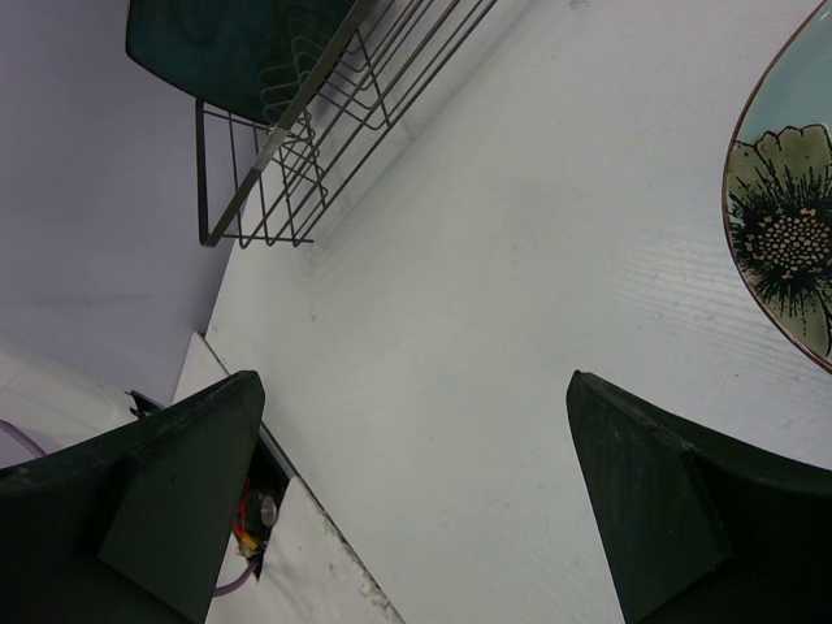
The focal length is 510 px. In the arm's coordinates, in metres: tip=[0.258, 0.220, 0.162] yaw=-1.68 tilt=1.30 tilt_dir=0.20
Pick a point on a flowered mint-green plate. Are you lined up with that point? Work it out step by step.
Flowered mint-green plate: pixel (787, 221)
Where the gripper would land if lowered vertically: (656, 416)
Offset right in the image ≈ 0.071 m
Offset up in the image ≈ 0.074 m
Image right, in the arm's axes = (cos(yaw), sin(yaw)) = (cos(-1.68), sin(-1.68)) = (-0.109, -0.994)
Image up, in the arm's axes = (-sin(yaw), cos(yaw)) = (0.994, -0.109)
Move = offset right × image right + offset up × image up = 0.071 × (-0.109, -0.994) + 0.074 × (0.994, -0.109) = (0.066, -0.079) m
Target = tip + move = (0.258, 0.220) + (0.066, -0.079) = (0.324, 0.141) m
Length of the move = √(0.066² + (-0.079)²) = 0.103 m
Lined up (within 0.02 m)? 0.103 ≥ 0.02, so no
